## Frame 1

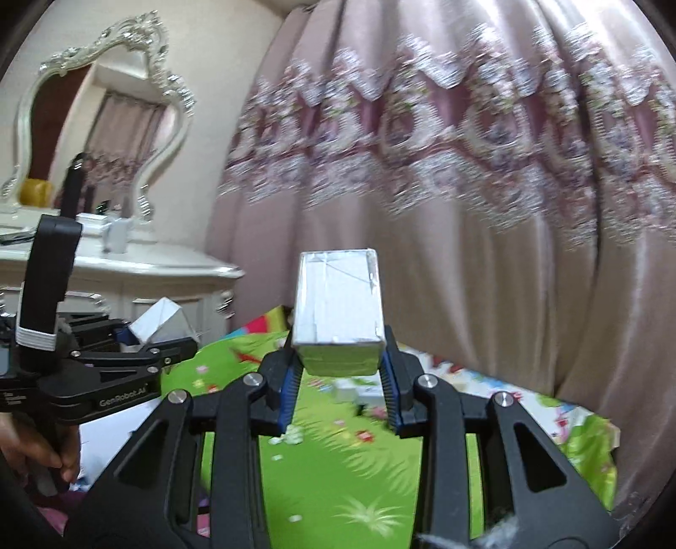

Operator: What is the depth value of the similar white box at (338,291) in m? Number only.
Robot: 0.101
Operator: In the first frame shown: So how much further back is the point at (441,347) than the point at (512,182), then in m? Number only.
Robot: 0.171
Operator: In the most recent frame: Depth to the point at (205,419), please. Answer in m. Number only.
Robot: 0.061
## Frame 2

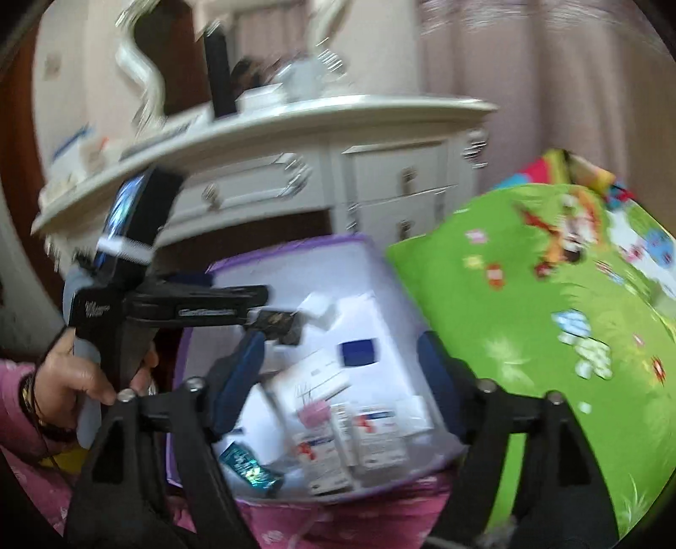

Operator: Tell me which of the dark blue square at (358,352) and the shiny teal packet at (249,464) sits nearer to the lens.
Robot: shiny teal packet
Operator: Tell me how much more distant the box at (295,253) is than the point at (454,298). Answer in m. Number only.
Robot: 0.154
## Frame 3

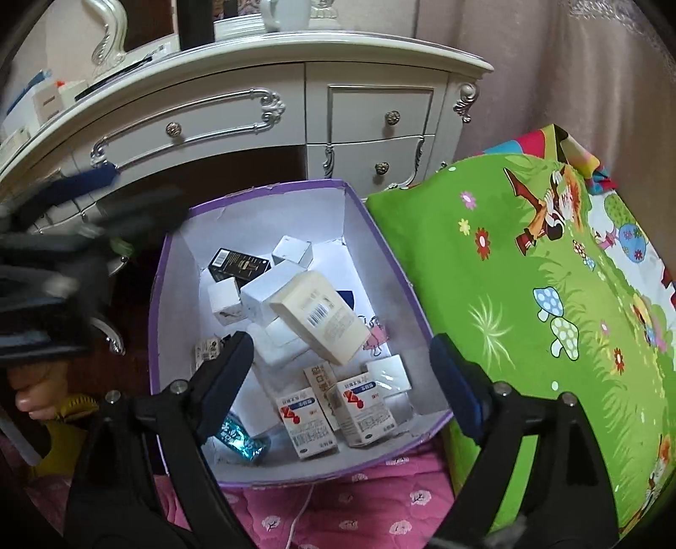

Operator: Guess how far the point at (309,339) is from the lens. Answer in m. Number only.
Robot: 0.261
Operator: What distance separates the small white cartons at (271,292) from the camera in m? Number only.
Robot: 0.279
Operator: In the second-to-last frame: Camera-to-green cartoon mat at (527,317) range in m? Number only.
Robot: 0.203
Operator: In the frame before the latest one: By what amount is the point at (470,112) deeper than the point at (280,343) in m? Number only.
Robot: 0.058
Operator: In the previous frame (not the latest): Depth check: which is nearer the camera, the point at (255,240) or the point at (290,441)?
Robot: point at (290,441)
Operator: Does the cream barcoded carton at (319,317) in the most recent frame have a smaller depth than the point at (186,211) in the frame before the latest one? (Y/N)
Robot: Y
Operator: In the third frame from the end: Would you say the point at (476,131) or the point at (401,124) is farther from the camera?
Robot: point at (401,124)
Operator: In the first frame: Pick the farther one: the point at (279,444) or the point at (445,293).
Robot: point at (445,293)
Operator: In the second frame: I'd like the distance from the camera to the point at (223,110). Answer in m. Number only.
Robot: 0.402
